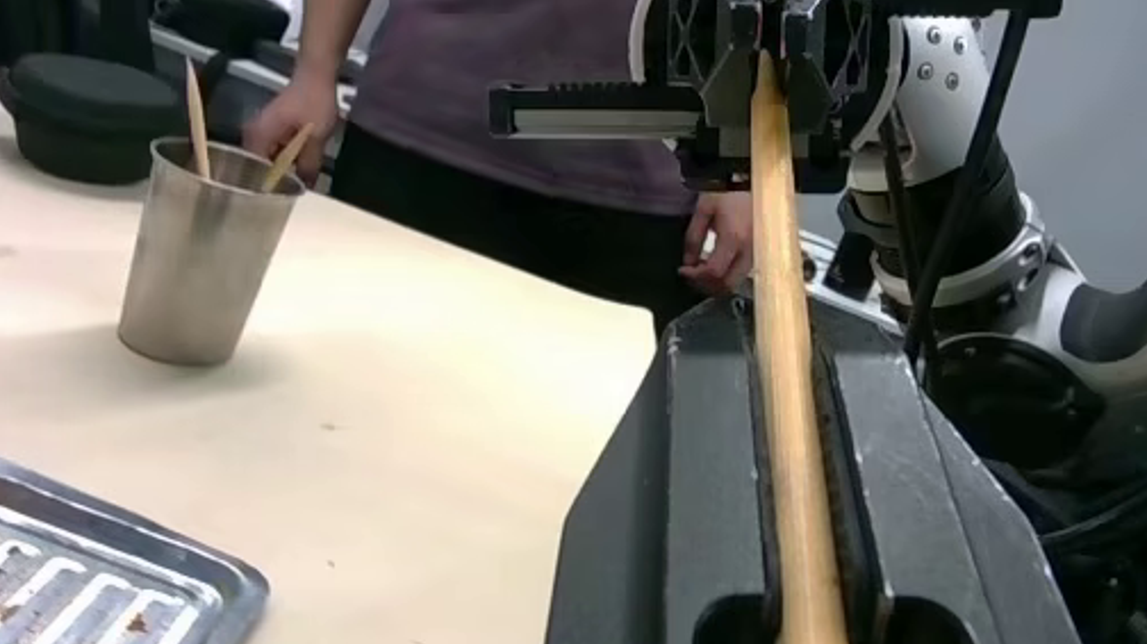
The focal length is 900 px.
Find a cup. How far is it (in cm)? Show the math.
Pixel: (199, 251)
Edge pixels: (191, 364), (230, 149)
Apparent span = √((230 − 191)² + (364 − 149)²) = 219 px
Real span ≈ 10.2 cm
Depth = focal length × real span / apparent span = 900 × 10.2 / 219 = 41.9 cm
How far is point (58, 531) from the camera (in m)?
0.25
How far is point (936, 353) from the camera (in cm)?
35.3
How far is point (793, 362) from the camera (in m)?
0.07
